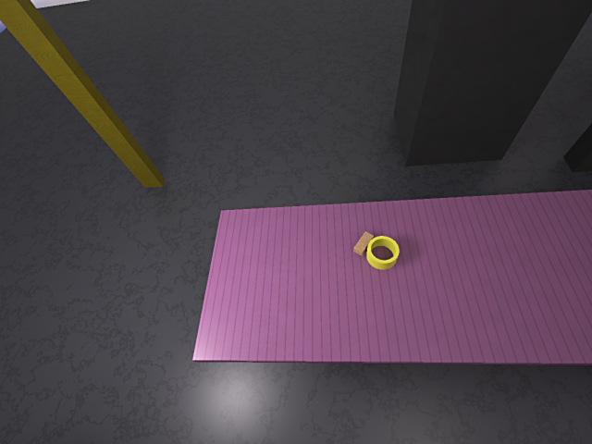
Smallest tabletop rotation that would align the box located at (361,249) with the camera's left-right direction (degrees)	53
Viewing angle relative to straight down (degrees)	33
